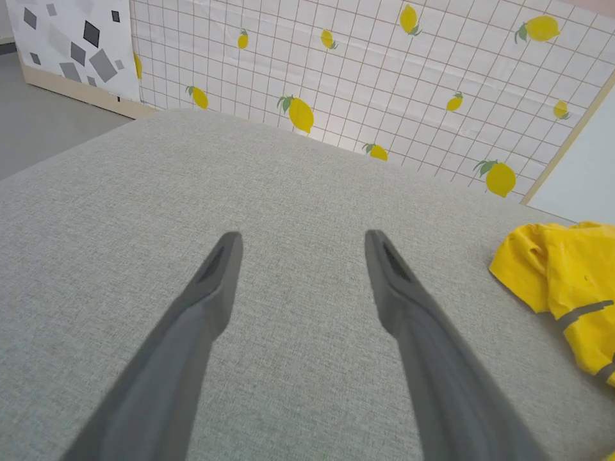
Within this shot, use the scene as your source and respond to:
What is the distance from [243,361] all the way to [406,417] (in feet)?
0.307

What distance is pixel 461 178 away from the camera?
0.903 m

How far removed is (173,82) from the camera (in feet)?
3.178

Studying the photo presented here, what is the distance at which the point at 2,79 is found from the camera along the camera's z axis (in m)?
1.171

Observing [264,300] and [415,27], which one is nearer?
[264,300]

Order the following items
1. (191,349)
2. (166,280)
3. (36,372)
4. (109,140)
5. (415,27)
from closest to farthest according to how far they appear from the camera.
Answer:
(191,349) < (36,372) < (166,280) < (109,140) < (415,27)

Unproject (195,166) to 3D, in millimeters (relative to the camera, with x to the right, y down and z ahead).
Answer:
(-117, -68, 319)

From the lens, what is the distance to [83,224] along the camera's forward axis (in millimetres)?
234

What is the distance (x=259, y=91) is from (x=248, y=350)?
884 millimetres

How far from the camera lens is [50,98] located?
1119mm

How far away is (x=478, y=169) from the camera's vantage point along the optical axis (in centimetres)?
88.2

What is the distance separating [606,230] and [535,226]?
4.9cm

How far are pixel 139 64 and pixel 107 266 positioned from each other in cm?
102.4

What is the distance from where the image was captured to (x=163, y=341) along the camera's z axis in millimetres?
68

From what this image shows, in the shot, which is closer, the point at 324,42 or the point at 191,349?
the point at 191,349

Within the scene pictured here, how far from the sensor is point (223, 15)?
0.814 m

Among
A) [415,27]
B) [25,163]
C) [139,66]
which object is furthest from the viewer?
[139,66]

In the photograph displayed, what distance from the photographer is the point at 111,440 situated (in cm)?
4.9

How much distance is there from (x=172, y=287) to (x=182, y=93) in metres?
0.972

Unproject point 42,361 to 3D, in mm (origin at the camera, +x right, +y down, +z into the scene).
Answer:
(-143, 71, 159)

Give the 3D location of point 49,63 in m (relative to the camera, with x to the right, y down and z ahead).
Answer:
(-0.946, -0.614, 1.042)

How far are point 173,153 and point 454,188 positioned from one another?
344mm

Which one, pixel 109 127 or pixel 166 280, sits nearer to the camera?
pixel 166 280
